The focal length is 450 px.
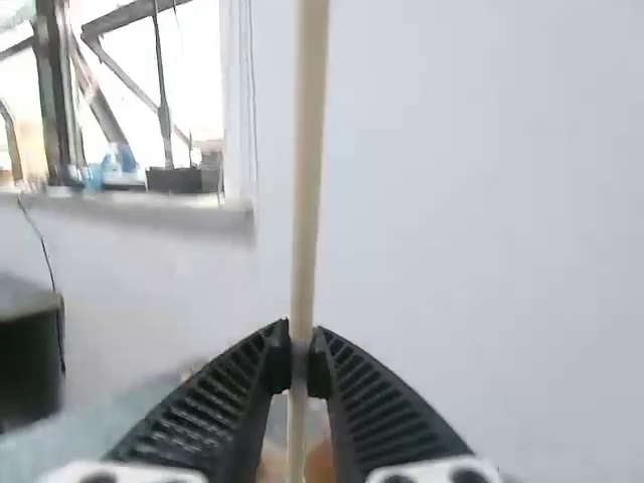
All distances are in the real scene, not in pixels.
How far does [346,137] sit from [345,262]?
0.507 ft

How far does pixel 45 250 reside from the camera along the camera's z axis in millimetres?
1124

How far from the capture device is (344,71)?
537mm

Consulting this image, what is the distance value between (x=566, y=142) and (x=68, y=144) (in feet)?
3.996

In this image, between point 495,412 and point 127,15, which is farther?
point 127,15

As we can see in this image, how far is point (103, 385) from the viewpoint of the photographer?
3.407 ft

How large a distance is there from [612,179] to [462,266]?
0.158 meters

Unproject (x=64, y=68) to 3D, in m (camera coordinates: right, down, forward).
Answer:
(-0.680, -0.441, 1.155)

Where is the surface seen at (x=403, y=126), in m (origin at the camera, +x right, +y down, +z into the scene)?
(0.078, -0.129, 0.502)

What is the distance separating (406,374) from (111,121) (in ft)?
3.105

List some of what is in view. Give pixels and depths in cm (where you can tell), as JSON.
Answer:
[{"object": "white wall", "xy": [483, 201], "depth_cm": 46.0}, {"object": "chopstick", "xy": [304, 162]}]

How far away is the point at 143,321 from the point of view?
89.3 cm

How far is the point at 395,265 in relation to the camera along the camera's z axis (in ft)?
1.744

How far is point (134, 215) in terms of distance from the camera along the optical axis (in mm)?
860

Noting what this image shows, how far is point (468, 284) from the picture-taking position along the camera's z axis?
48.1 cm

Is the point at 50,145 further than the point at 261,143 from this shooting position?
Yes

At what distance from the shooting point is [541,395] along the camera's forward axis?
0.451 meters

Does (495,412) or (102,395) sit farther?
(102,395)
